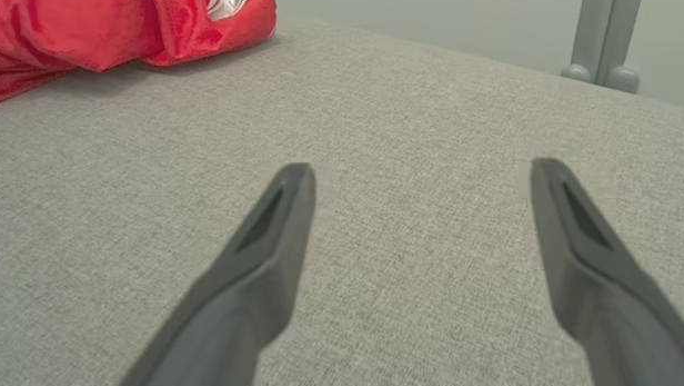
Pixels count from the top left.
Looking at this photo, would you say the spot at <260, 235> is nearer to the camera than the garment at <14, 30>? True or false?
True.
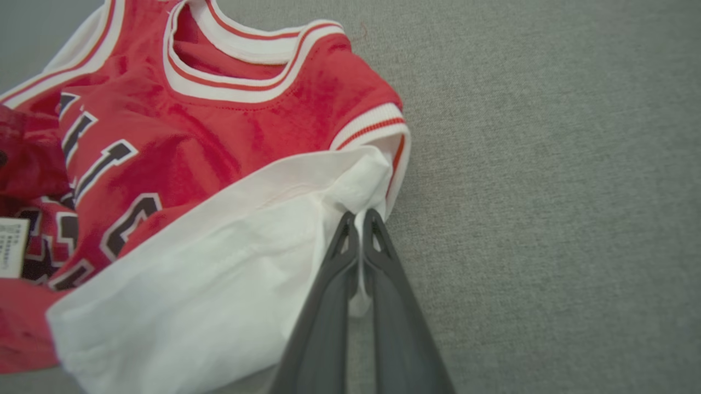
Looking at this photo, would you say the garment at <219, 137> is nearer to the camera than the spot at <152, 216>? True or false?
False.
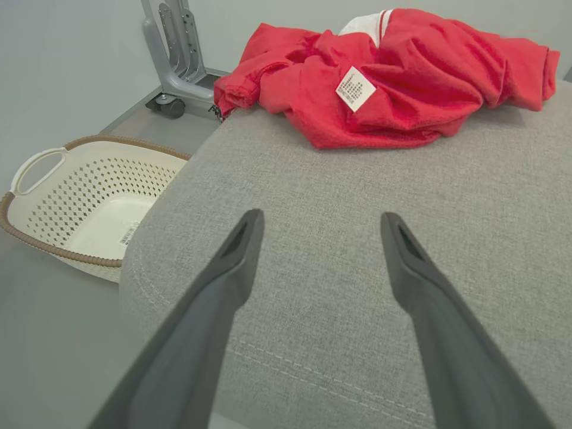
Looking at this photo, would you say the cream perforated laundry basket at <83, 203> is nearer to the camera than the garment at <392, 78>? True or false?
False.
